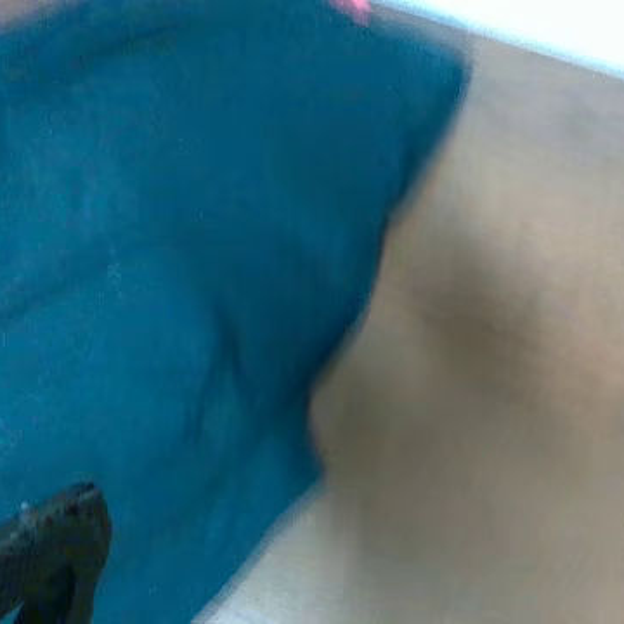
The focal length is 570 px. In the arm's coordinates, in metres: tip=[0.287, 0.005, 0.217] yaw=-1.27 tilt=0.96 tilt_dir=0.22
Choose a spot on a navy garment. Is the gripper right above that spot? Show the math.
Navy garment: pixel (103, 219)
Where the gripper would land: (318, 585)
Gap right in the image ≈ -0.125 m
Gap up in the image ≈ 0.167 m
Image right, in the arm's axes = (cos(yaw), sin(yaw)) = (cos(-1.27), sin(-1.27)) = (0.296, -0.955)
Image up, in the arm's axes = (-sin(yaw), cos(yaw)) = (0.955, 0.296)
Move = gap right * image right + gap up * image up = -0.125 * (0.296, -0.955) + 0.167 * (0.955, 0.296) = (0.122, 0.169) m
New position = tip + move = (0.287, 0.005) + (0.122, 0.169) = (0.409, 0.174) m
Length of the move = sqrt(0.122^2 + 0.169^2) = 0.208 m
Lined up (within 0.02 m)? 0.208 >= 0.02, so no
